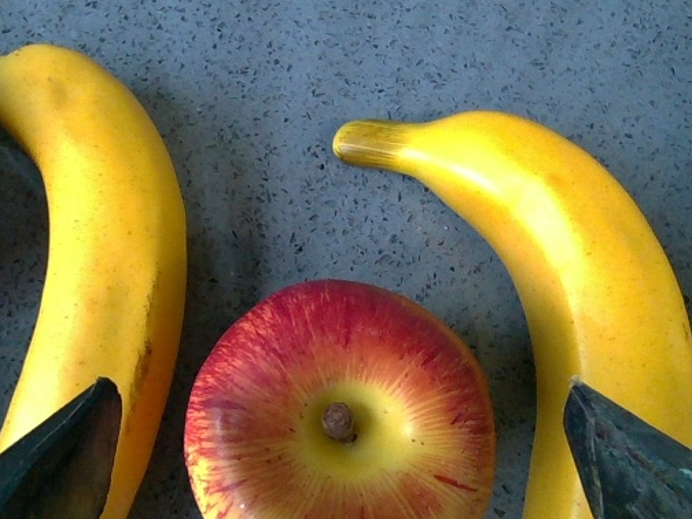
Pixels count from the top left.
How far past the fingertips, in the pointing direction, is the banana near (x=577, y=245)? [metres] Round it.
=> 0.06 metres
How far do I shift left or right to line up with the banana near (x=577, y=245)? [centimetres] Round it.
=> right by 7 centimetres
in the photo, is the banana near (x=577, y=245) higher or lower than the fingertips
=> higher
